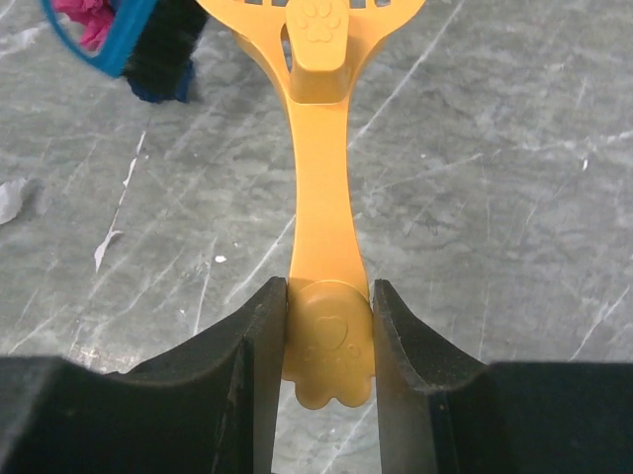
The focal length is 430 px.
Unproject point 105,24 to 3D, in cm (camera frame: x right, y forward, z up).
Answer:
(-16.2, 33.9, 16.4)

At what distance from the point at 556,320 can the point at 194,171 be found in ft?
0.966

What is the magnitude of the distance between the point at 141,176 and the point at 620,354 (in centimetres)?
38.3

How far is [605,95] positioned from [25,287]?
47.1 centimetres

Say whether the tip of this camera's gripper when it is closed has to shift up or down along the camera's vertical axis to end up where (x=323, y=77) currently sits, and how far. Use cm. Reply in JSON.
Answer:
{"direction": "up", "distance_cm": 6.8}

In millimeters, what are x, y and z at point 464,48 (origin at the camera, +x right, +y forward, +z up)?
(120, 339, 153)

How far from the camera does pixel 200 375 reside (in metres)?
0.068

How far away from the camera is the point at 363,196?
1.066 ft

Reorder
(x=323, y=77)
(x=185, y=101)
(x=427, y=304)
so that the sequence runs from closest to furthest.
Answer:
(x=323, y=77) < (x=427, y=304) < (x=185, y=101)

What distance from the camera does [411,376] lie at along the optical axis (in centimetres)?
6.7

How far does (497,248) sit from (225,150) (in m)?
0.221

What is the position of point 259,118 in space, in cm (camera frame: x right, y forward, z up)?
(-4.4, 33.5, 9.2)

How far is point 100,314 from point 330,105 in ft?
0.837

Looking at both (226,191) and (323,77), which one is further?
(226,191)

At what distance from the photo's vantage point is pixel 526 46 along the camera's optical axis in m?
0.338

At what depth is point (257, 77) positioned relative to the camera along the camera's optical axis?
0.340 metres

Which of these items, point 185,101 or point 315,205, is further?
point 185,101

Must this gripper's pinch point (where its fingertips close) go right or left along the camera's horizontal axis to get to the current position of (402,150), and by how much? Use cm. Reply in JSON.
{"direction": "right", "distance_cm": 6.1}

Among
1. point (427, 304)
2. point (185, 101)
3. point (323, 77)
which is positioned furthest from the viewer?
point (185, 101)

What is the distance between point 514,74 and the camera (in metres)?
0.335

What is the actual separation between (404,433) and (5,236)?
35.9cm

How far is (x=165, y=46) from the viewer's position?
24.5 centimetres

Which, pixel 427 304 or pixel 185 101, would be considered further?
pixel 185 101

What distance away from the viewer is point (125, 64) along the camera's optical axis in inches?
9.25

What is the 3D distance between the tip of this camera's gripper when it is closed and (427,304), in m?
0.183

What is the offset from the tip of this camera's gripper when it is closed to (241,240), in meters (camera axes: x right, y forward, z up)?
(-0.060, 0.174, 0.015)

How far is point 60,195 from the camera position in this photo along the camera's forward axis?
33.2 cm
